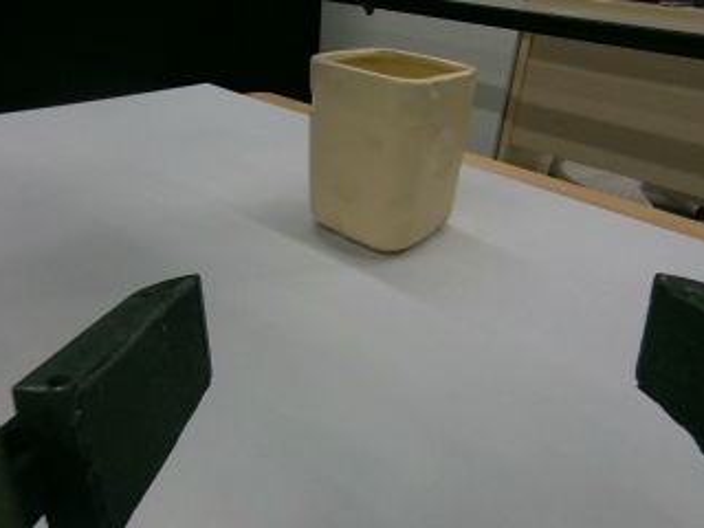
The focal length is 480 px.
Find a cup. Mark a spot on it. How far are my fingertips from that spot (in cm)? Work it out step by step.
Where the fingertips would meet: pixel (419, 291), depth ≈ 11.2 cm
Cup: pixel (390, 93), depth ≈ 25.0 cm
Ahead = object depth - fingertip depth = 25.0 - 11.2 = 13.8 cm
Right of the fingertips ≈ -0.4 cm
Down from the fingertips ≈ -9.6 cm
Total distance = √(ahead² + right² + down²) = √(13.8² + (-0.4)² + (-9.6)²) = 16.8 cm
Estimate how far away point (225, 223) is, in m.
0.33
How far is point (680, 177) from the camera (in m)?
1.29
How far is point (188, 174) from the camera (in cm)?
39.3
